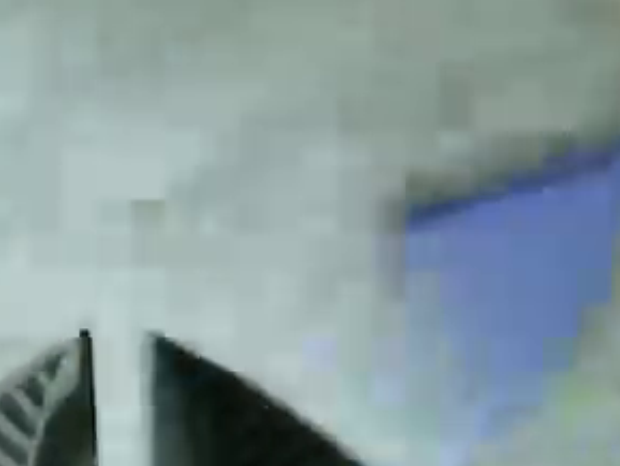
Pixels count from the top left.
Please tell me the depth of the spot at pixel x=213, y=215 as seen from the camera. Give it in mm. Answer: 152 mm
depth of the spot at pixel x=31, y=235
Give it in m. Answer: 0.150 m
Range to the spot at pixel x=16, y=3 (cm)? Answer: 13.5 cm
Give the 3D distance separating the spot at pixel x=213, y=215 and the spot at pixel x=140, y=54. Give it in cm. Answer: 2.8 cm
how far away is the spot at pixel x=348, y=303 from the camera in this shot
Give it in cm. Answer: 16.1 cm
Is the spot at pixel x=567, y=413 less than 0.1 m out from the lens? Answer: no
